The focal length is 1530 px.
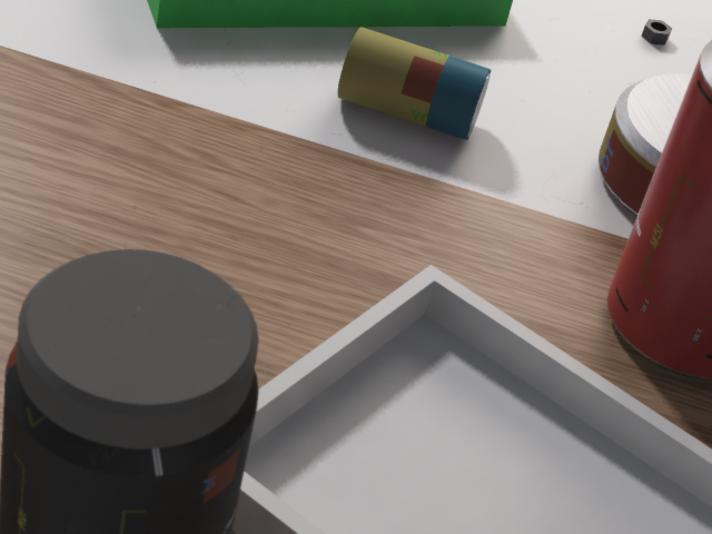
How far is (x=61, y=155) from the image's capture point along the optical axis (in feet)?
2.034

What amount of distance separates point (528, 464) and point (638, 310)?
84 mm

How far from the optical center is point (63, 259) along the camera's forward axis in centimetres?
57.3

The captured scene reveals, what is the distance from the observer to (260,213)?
615 mm

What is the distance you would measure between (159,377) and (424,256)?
26.7 cm

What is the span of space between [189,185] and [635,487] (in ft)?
0.710

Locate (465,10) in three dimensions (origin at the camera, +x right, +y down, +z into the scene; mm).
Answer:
(54, -126, 749)

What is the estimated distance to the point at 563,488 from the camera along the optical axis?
52.7 cm

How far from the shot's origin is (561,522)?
51.6cm

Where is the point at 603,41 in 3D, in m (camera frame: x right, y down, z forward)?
(0.124, -0.113, 0.769)

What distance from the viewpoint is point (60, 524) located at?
376 mm

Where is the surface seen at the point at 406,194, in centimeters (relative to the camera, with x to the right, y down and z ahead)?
(2.1, -3.1, 64.2)

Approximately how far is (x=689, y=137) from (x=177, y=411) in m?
0.255

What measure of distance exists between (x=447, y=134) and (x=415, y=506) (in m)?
0.220

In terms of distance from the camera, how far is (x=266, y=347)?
1.830 ft

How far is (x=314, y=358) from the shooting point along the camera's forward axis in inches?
20.80

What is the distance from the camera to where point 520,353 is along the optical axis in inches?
22.04

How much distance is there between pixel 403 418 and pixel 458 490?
35 mm
